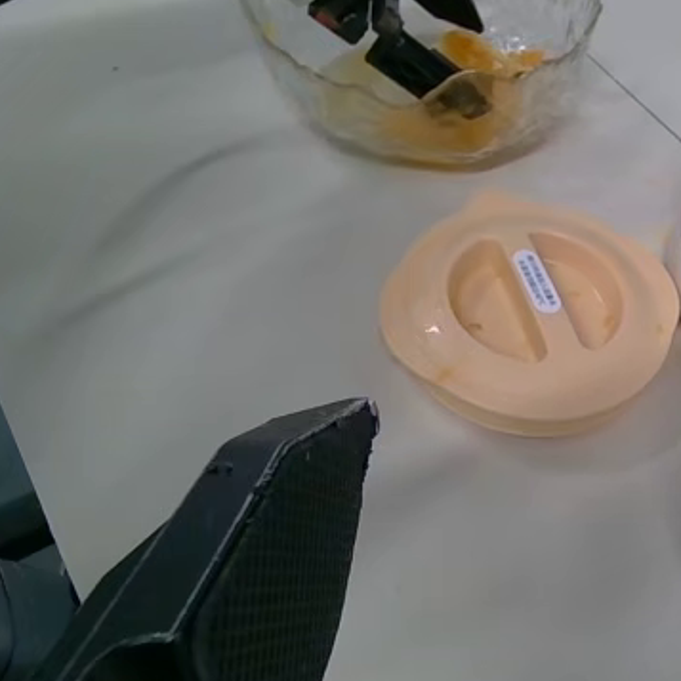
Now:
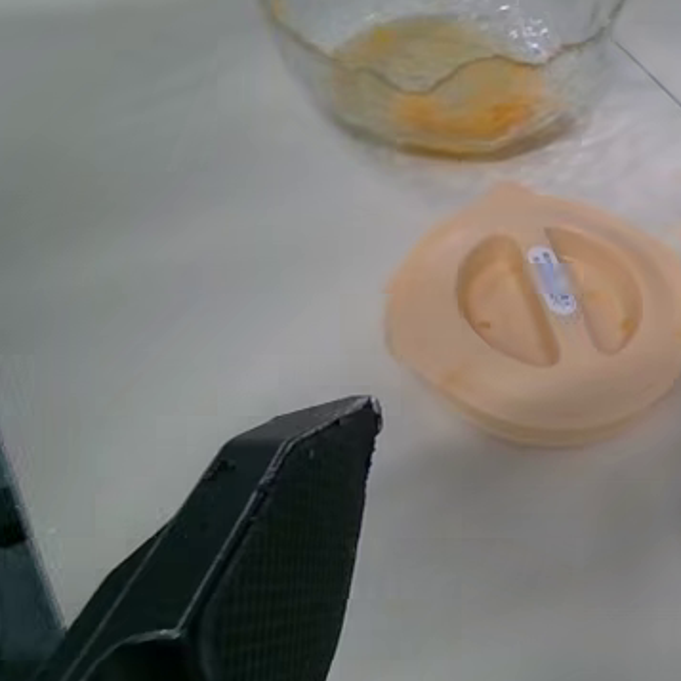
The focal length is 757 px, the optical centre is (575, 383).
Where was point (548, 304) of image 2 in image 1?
[534, 304]
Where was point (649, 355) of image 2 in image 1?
[631, 349]
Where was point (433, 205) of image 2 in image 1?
[421, 214]
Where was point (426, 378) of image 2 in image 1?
[421, 376]
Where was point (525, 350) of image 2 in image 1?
[514, 347]
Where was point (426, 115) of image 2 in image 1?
[412, 129]
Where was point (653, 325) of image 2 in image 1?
[634, 321]
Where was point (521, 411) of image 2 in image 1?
[513, 403]
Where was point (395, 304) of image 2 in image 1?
[390, 307]
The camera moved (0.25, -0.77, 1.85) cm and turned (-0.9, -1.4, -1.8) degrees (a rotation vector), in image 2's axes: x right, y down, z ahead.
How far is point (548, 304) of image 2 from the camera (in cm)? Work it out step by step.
Same point in image 1: (534, 304)
Lens distortion: small
With the camera's turn undone = (534, 304) rotated by (0.9, 1.4, 1.8) degrees = (555, 291)
Shift in y = 291 - 304 = -13 px
Pixels from centre = 291 - 383 = -92 px
Depth = (focal length * move down - pixels from centre * move ahead) / shift = (757 * (-0.77) - (-92) * 1.85) / (-13) = (-582.89 - (-170.2)) / (-13) = -412.69 / (-13) = 31.7 cm
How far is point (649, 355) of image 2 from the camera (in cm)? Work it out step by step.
Same point in image 1: (631, 349)
Lens distortion: small
With the camera's turn undone = (631, 349) rotated by (0.9, 1.4, 1.8) degrees = (651, 339)
Shift in y = 339 - 355 = -16 px
Pixels from centre = 339 - 383 = -44 px
Depth = (focal length * move down - pixels from centre * move ahead) / shift = (757 * (-0.77) - (-44) * 1.85) / (-16) = (-582.89 - (-81.4)) / (-16) = -501.49 / (-16) = 31.3 cm
